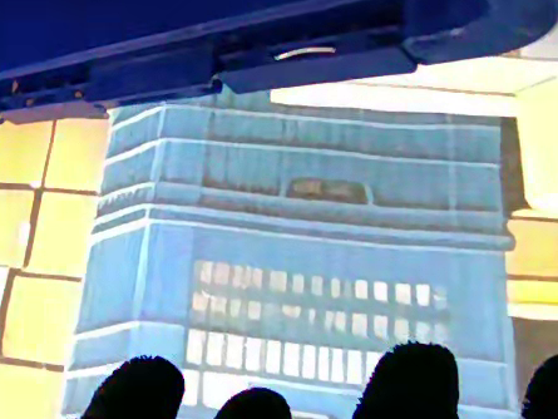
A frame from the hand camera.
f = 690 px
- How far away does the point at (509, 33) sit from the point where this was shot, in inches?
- 7.2 in
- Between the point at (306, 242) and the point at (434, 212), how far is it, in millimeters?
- 60 mm
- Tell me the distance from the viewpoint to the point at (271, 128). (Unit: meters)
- 0.339 m
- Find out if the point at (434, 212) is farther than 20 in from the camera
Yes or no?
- no
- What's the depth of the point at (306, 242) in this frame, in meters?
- 0.318 m
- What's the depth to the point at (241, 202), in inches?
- 12.7 in
